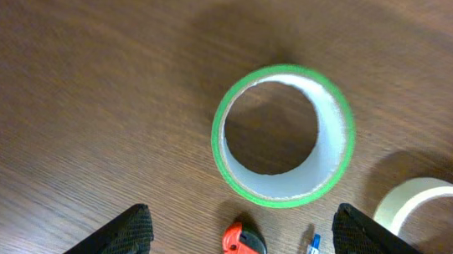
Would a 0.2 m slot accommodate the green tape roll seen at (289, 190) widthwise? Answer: Yes.
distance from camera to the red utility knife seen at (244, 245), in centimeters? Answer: Roughly 20.7 cm.
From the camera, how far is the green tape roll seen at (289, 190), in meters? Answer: 0.181 m, roughly.
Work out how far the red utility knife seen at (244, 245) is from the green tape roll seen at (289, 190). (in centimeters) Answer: approx 6.3 cm
